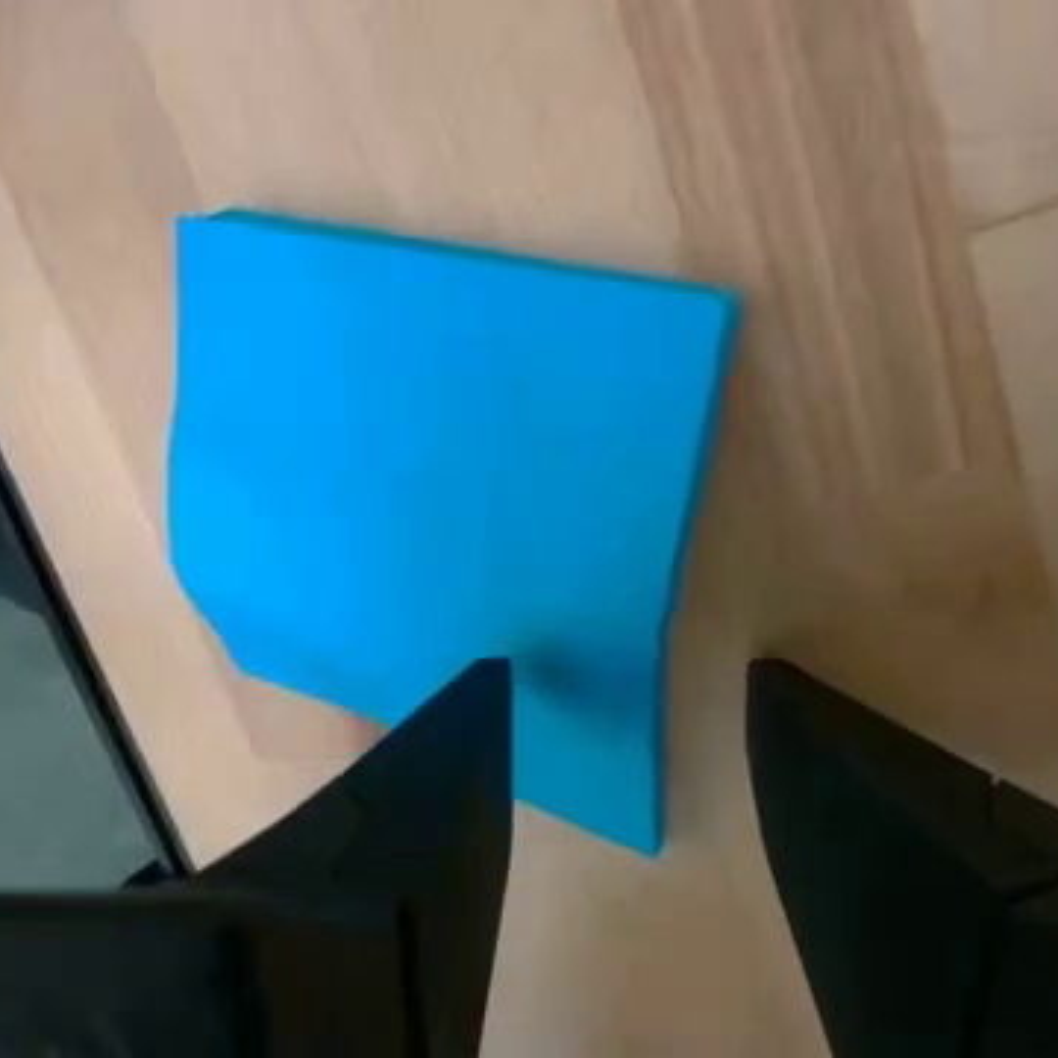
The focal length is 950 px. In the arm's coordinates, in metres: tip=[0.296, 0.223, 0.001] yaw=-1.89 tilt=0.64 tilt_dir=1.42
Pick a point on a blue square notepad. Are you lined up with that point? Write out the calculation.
Blue square notepad: at (445, 468)
Where the gripper would land if it went straight down: (633, 688)
Offset right in the picture ≈ -0.026 m
Offset up in the picture ≈ 0.022 m
Picture right, in the arm's axes = (cos(yaw), sin(yaw)) = (cos(-1.89), sin(-1.89)) = (-0.314, -0.949)
Picture up, in the arm's axes = (-sin(yaw), cos(yaw)) = (0.949, -0.314)
Move = offset right × picture right + offset up × picture up = -0.026 × (-0.314, -0.949) + 0.022 × (0.949, -0.314) = (0.029, 0.018) m
Goal = tip + move = (0.296, 0.223) + (0.029, 0.018) = (0.325, 0.241) m
Length of the move = √(0.029² + 0.018²) = 0.034 m
Lined up (within 0.02 m)? 0.034 ≥ 0.02, so no
